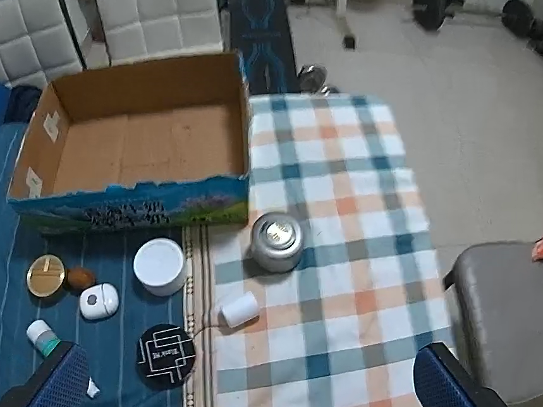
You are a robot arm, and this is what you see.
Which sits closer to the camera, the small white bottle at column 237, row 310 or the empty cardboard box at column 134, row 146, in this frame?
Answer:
the small white bottle
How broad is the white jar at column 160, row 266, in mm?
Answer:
about 76 mm
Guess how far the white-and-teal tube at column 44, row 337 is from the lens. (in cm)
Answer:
about 45.8 cm
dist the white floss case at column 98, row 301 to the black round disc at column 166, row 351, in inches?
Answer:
about 4.8 in
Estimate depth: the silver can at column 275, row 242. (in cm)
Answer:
about 50.1 cm
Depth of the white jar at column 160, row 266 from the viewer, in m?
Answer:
about 0.497 m
